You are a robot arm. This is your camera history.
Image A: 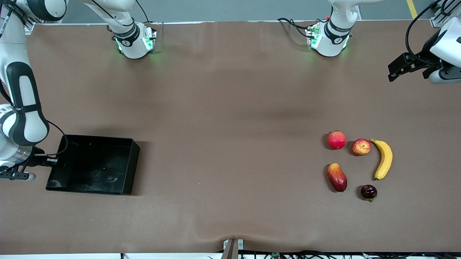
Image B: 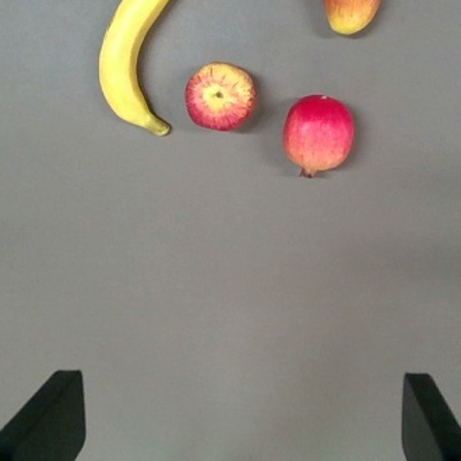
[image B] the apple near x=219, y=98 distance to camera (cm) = 55.0
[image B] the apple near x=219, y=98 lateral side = left
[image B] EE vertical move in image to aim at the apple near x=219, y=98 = up
